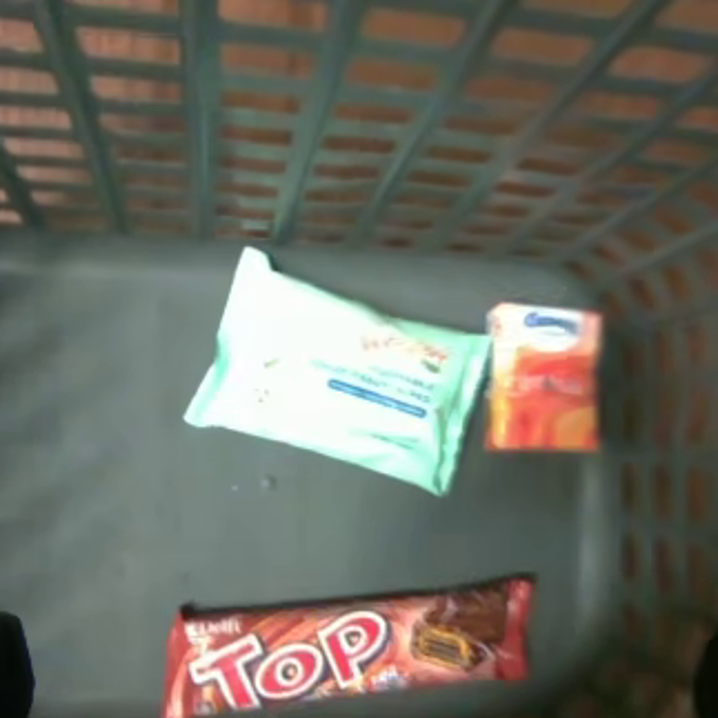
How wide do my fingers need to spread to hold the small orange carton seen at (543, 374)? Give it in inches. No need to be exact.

2 in

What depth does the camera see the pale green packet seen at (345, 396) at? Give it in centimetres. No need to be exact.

34 cm

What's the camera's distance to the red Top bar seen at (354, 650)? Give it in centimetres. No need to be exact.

34 cm

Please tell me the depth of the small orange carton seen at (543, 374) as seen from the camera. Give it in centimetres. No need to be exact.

36 cm

